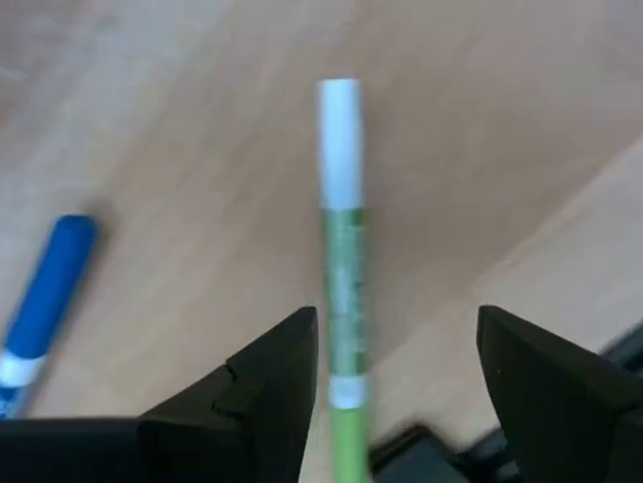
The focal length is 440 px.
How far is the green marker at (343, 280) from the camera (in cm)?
12.7
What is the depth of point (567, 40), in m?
0.102
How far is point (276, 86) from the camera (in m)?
0.110
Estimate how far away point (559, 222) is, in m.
0.118
